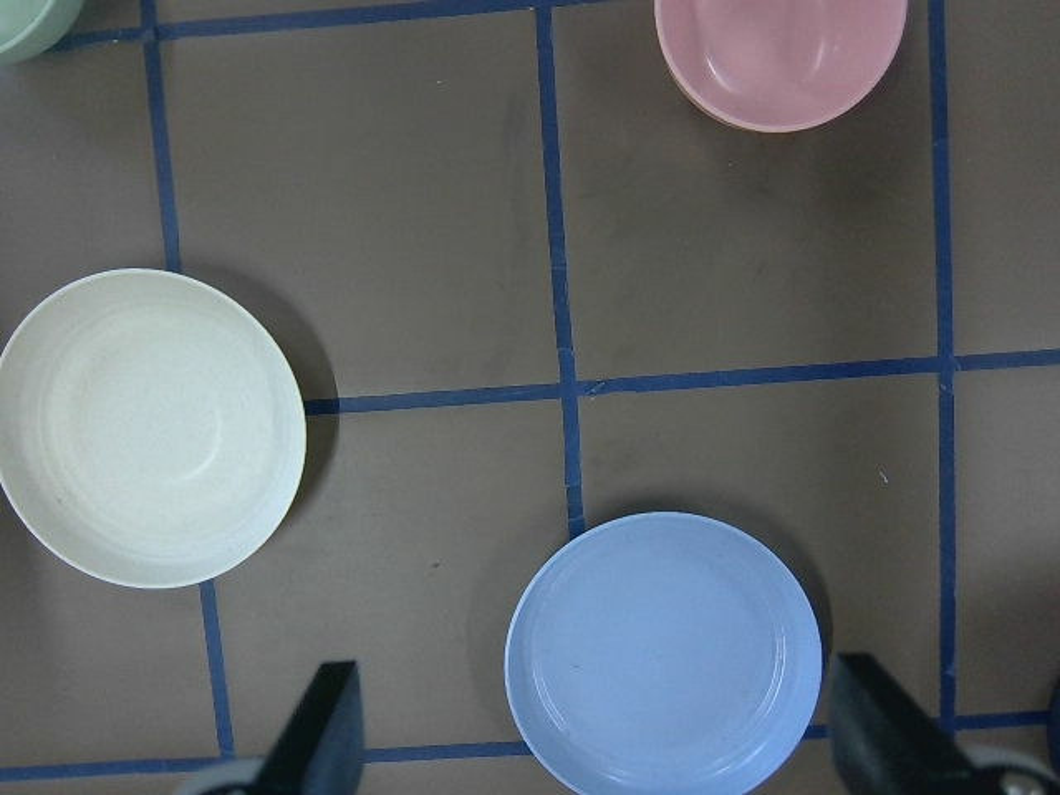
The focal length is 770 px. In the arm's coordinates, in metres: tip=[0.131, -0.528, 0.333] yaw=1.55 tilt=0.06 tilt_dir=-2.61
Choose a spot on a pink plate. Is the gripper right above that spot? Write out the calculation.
Pink plate: at (767, 65)
Spot straight below the gripper: (570, 464)
Offset right in the image: about 0.124 m
Offset up in the image: about 0.246 m
Image right, in the arm's axes = (cos(yaw), sin(yaw)) = (cos(1.55), sin(1.55)) = (0.021, 1.000)
Image up, in the arm's axes = (-sin(yaw), cos(yaw)) = (-1.000, 0.021)
Move = offset right * image right + offset up * image up = 0.124 * (0.021, 1.000) + 0.246 * (-1.000, 0.021) = (-0.243, 0.129) m
Goal = tip + move = (0.131, -0.528) + (-0.243, 0.129) = (-0.112, -0.399) m
Length of the move = sqrt((-0.243)^2 + 0.129^2) = 0.275 m
Lined up (within 0.02 m)? 0.275 >= 0.02, so no
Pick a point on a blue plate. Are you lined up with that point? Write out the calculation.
Blue plate: at (664, 650)
Spot straight below the gripper: (570, 464)
Offset right in the image: about 0.061 m
Offset up in the image: about -0.126 m
Image right, in the arm's axes = (cos(yaw), sin(yaw)) = (cos(1.55), sin(1.55)) = (0.021, 1.000)
Image up, in the arm's axes = (-sin(yaw), cos(yaw)) = (-1.000, 0.021)
Move = offset right * image right + offset up * image up = 0.061 * (0.021, 1.000) + (-0.126) * (-1.000, 0.021) = (0.127, 0.058) m
Goal = tip + move = (0.131, -0.528) + (0.127, 0.058) = (0.258, -0.470) m
Length of the move = sqrt(0.127^2 + 0.058^2) = 0.140 m
Lined up (within 0.02 m)? 0.140 >= 0.02, so no
